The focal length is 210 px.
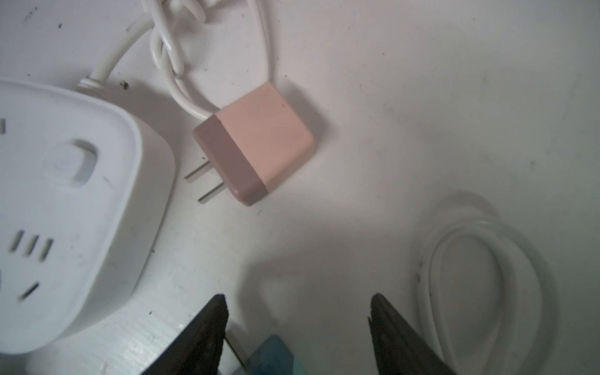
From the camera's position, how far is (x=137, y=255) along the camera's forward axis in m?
0.099

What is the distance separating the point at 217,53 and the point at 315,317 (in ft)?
0.514

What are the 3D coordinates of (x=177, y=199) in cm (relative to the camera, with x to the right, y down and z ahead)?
(-6.7, 0.8, 11.6)

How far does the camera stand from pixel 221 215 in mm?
115

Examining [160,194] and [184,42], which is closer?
[160,194]

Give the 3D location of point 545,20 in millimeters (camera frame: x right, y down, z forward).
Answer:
(173, -107, 147)

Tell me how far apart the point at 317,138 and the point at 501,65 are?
0.133m

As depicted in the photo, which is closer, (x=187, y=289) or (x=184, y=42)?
(x=187, y=289)

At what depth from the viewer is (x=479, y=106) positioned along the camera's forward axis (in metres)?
0.132

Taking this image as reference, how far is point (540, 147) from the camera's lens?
0.128 m

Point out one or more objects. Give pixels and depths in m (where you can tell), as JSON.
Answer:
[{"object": "small teal plastic block plug", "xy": [272, 355], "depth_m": 0.098}, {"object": "pink two-tone plug", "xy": [260, 142], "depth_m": 0.096}, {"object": "knotted white cord", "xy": [169, 49]}]

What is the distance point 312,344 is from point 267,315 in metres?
0.026

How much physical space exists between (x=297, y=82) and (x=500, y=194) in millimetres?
135

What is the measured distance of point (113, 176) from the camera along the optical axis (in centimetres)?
8.7

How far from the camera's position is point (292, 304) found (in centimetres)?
10.8

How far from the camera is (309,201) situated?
11.8cm

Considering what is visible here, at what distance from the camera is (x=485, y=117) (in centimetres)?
13.1
